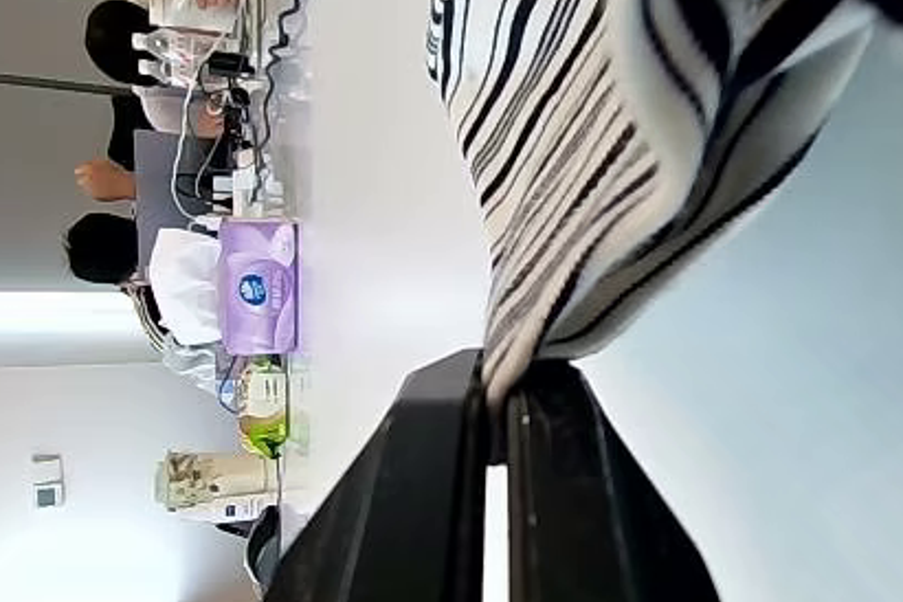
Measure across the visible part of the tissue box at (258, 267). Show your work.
Actual size ≈ 13.0 cm
Edge pixels: (258, 220), (258, 354)
Size in the image = 354 − 220 = 134 px
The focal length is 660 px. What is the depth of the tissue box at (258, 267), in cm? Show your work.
Depth = focal length × actual size ÷ size in the image = 660 × 13.0 ÷ 134 = 64.0 cm
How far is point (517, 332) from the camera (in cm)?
8.7
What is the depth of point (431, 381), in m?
0.080
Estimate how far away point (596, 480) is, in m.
0.066
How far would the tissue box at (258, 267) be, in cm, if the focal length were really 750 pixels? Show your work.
Depth = focal length × actual size ÷ size in the image = 750 × 13.0 ÷ 134 = 72.8 cm
